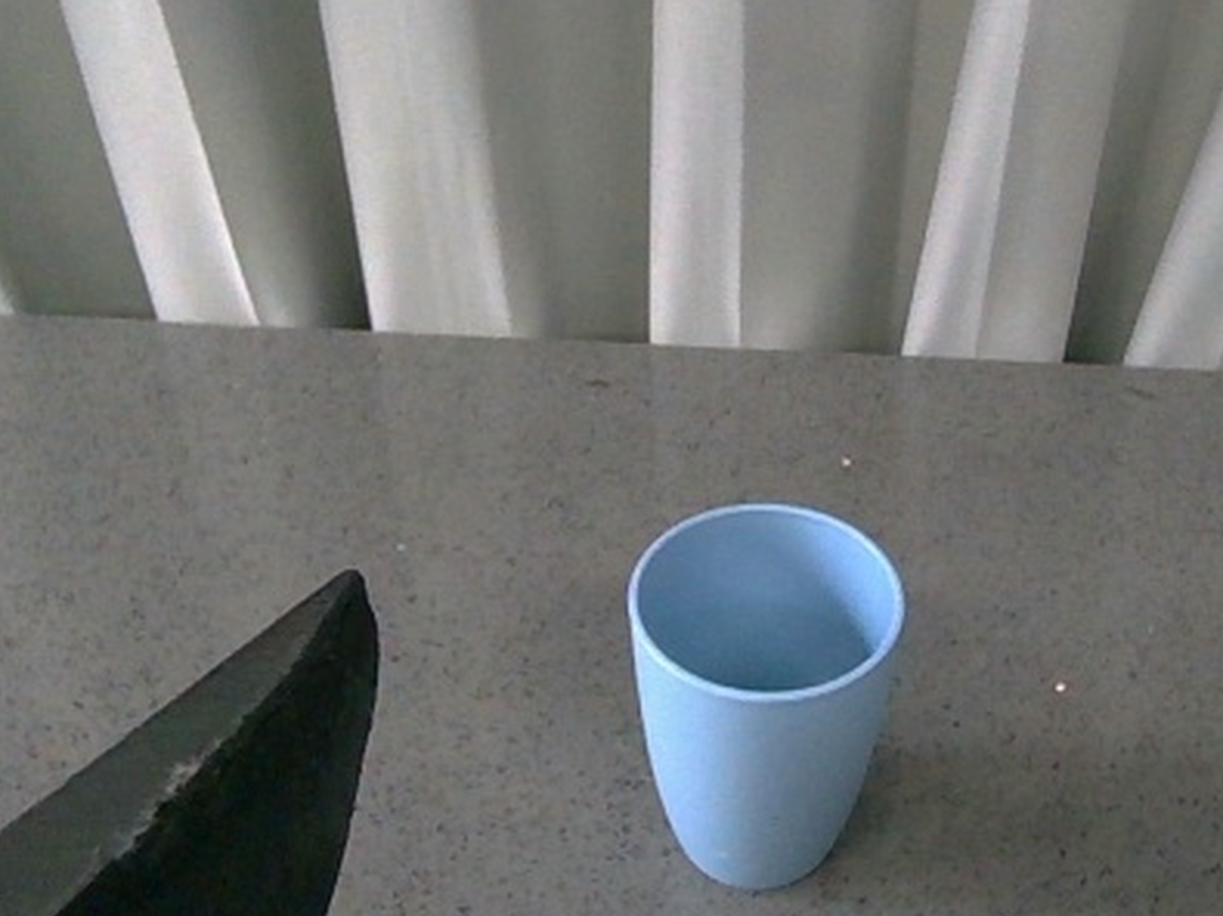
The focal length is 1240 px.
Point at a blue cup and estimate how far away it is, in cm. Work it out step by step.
Position in the image: (760, 604)
Edge pixels: (766, 505), (766, 886)
Size in the image = 886 - 505 = 381 px
Physical size ≈ 11.6 cm
Distance from the camera = focal length * physical size / size in the image = 1240 * 11.6 / 381 = 37.8 cm
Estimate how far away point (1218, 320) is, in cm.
63.3
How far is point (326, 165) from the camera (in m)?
0.642
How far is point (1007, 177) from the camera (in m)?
0.583
